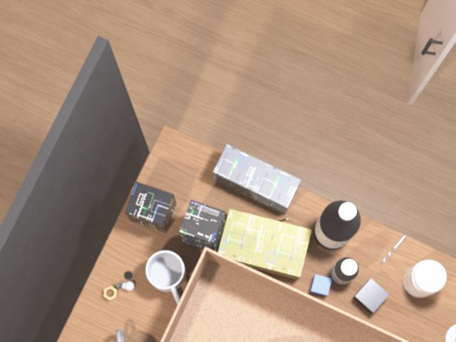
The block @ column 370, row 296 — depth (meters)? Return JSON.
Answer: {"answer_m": 2.09}
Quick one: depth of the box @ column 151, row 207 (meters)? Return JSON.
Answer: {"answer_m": 2.05}
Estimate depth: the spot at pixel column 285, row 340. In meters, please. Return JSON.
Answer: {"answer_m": 2.12}
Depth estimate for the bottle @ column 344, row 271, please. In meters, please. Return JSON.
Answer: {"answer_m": 2.01}
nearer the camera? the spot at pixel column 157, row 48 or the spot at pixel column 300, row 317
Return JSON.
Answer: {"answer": "spot at pixel column 300, row 317"}
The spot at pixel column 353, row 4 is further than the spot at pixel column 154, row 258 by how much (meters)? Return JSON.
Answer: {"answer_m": 1.04}
